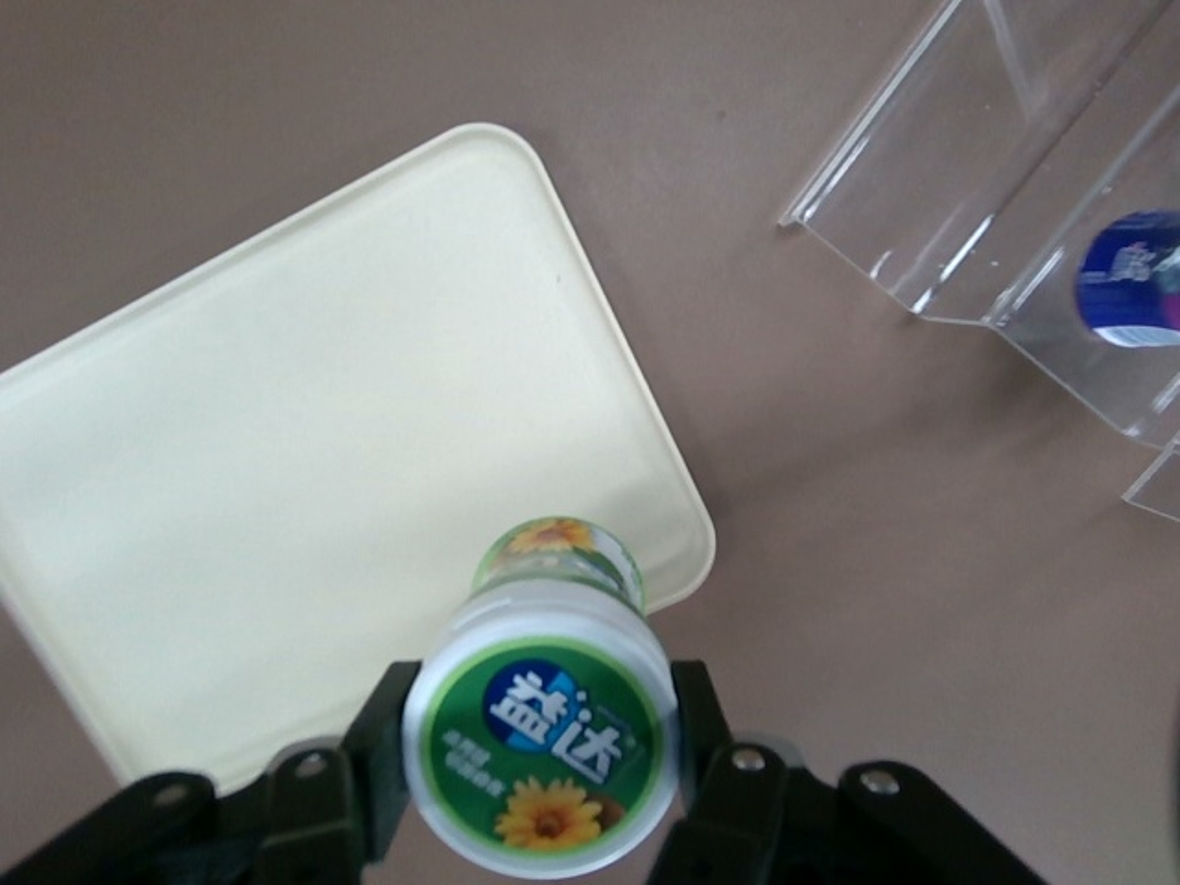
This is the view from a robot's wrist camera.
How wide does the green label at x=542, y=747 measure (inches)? approx. 1.7 in
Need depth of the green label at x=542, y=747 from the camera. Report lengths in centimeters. approx. 13.5 cm
